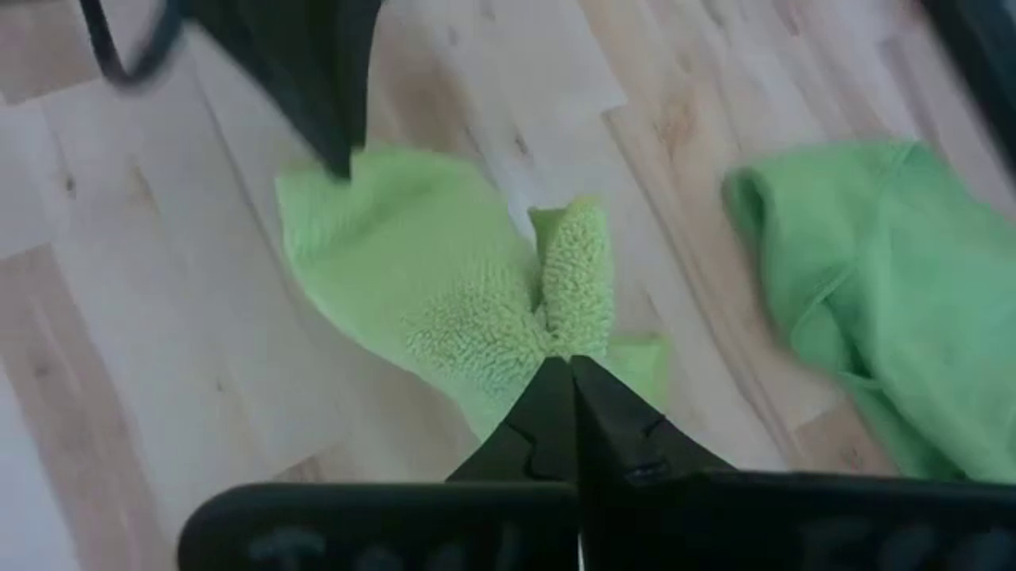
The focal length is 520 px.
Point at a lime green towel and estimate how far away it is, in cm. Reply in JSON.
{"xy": [886, 254], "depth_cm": 27.9}
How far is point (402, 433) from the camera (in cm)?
26.3
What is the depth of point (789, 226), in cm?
27.4
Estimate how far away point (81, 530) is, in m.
0.237
